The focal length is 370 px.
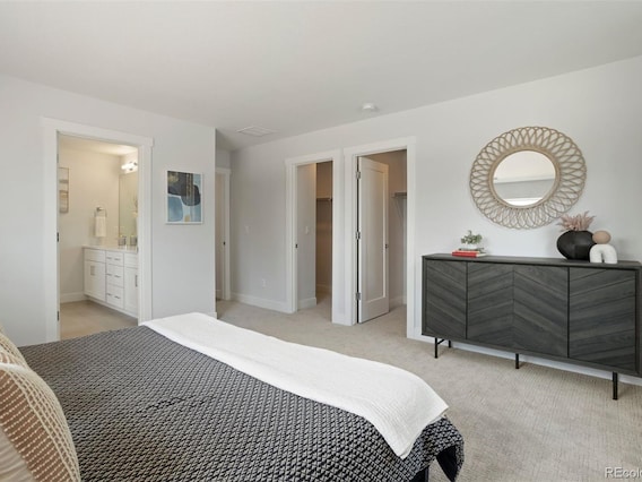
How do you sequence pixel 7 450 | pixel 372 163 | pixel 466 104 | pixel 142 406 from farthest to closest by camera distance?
1. pixel 372 163
2. pixel 466 104
3. pixel 142 406
4. pixel 7 450

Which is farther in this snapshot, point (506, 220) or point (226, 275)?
point (226, 275)

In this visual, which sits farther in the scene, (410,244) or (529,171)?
(410,244)

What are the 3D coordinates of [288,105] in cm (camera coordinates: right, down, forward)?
(-33, -137, 373)

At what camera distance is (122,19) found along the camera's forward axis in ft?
7.26

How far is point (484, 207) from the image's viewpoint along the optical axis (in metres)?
3.41

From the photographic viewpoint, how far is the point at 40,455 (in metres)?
0.63

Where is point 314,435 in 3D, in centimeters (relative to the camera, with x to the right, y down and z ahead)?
(-2, 53, 101)

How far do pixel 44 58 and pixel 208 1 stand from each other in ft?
5.15

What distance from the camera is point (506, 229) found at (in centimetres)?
330

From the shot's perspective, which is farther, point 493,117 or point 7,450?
point 493,117

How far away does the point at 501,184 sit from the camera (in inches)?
130

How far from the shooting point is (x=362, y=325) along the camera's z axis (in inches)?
174

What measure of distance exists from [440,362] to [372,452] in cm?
234

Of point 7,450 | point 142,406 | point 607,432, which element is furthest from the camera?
point 607,432

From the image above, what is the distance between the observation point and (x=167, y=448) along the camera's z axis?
3.10ft

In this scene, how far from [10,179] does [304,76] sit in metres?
2.61

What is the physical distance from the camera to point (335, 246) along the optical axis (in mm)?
4604

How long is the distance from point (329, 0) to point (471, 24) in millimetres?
914

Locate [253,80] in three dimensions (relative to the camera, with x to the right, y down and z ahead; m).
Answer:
(-0.57, -1.34, 3.10)

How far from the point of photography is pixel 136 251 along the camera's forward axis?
447 cm

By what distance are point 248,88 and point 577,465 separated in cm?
340

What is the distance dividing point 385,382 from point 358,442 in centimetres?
34
